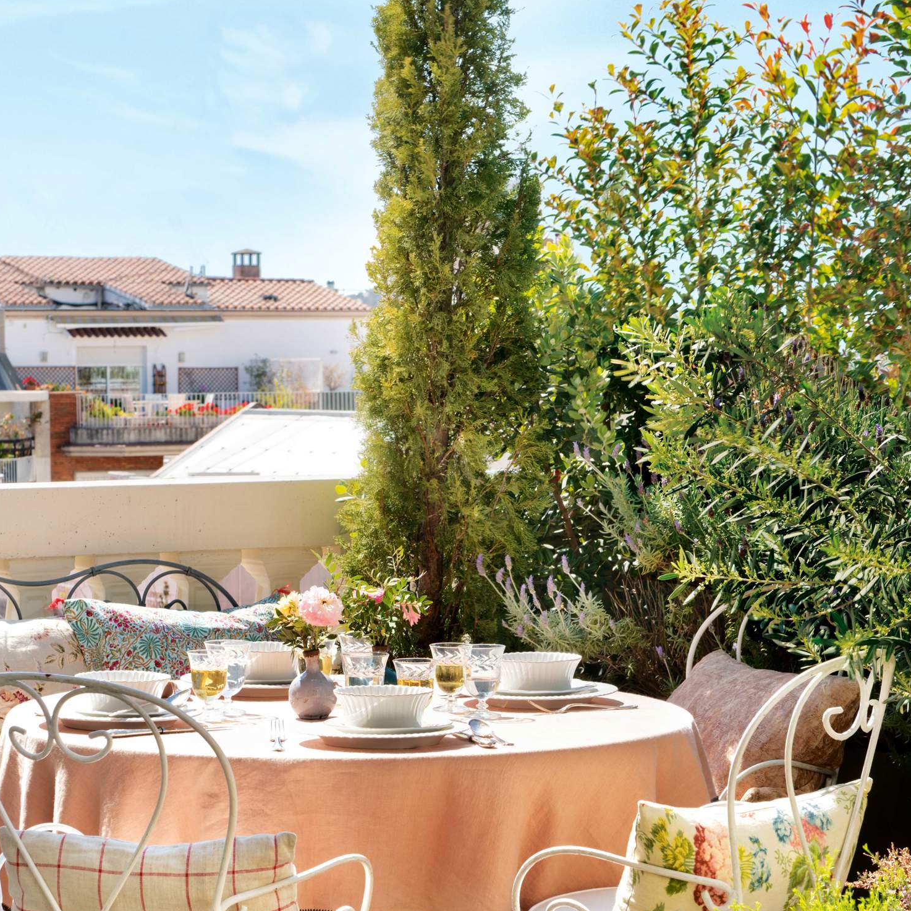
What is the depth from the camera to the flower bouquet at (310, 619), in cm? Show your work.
Opposite edges: (325, 587), (290, 646)
Actual size across the view ≈ 15.3 cm
Size in pixels = √((325 - 290)² + (646 - 587)²) = 69 px
Focal length ≈ 1650 px
Distance from the camera = focal length · actual size / size in pixels = 1650 · 15.3 / 69 = 365.9 cm
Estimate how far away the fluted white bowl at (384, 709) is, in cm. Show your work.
Opposite edges: (337, 703), (430, 703)
Actual size across the view ≈ 17.5 cm
Size in pixels = 430 - 337 = 93 px
Distance from the camera = focal length · actual size / size in pixels = 1650 · 17.5 / 93 = 310.5 cm
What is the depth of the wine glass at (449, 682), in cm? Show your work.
Opposite edges: (449, 643), (449, 712)
Actual size across the view ≈ 14.0 cm
Size in pixels = 712 - 643 = 69 px
Distance from the camera = focal length · actual size / size in pixels = 1650 · 14.0 / 69 = 334.8 cm
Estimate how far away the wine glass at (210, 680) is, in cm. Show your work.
Opposite edges: (203, 648), (212, 721)
Actual size across the view ≈ 14.6 cm
Size in pixels = √((212 - 203)² + (721 - 648)²) = 74 px
Distance from the camera = focal length · actual size / size in pixels = 1650 · 14.6 / 74 = 325.5 cm
